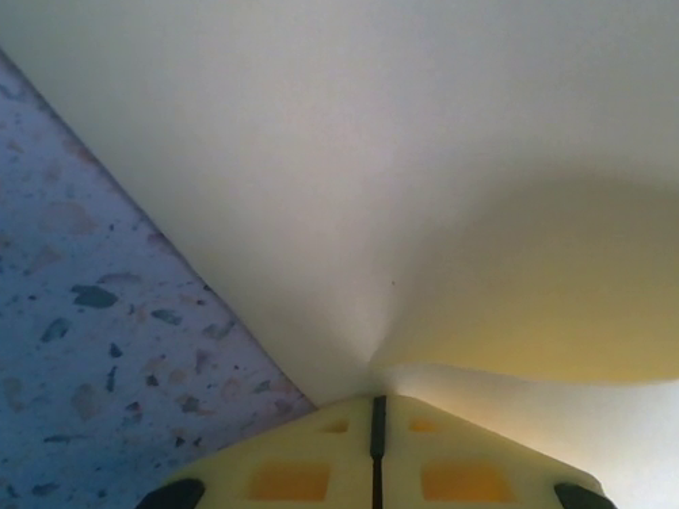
Q: How far away from the viewer does the paper @ (411,110) sit in cm? Digits only.
A: 7.7
Q: How far away from the viewer does the surface at (377,75) sit in cm? Digits only.
A: 7.3
Q: How far away from the viewer does the surface at (175,43) sit in cm? Digits only.
A: 6.1
Q: How far away from the viewer does the surface at (657,8) sit in cm? Digits only.
A: 9.1
Q: How far away from the viewer does the surface at (298,420) sit in cm? Digits only.
A: 8.0
Q: How far away from the viewer does the surface at (607,203) sit in cm? Digits only.
A: 10.1
Q: Give the depth of the surface at (275,141) relative to the camera. (Unit: cm) Digits only.
A: 7.0
